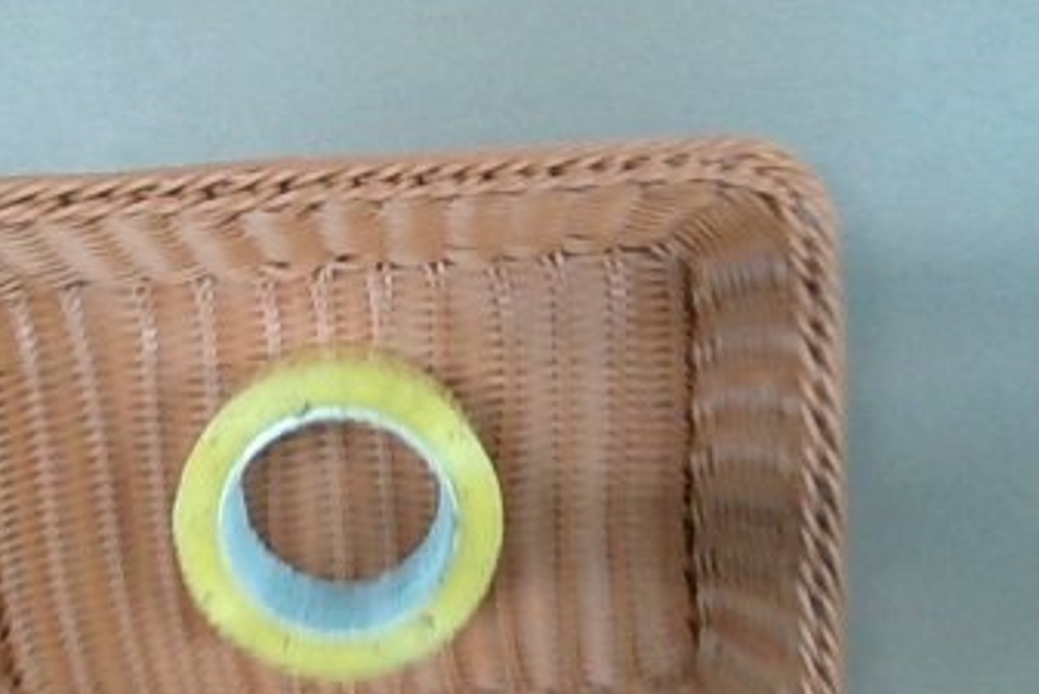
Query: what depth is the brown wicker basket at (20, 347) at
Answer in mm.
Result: 452 millimeters.
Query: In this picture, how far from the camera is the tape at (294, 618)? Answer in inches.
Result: 17.0 inches.
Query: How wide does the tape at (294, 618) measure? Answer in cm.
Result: 11.3 centimeters.
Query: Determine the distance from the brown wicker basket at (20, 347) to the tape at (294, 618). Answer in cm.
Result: 14.6 centimeters.
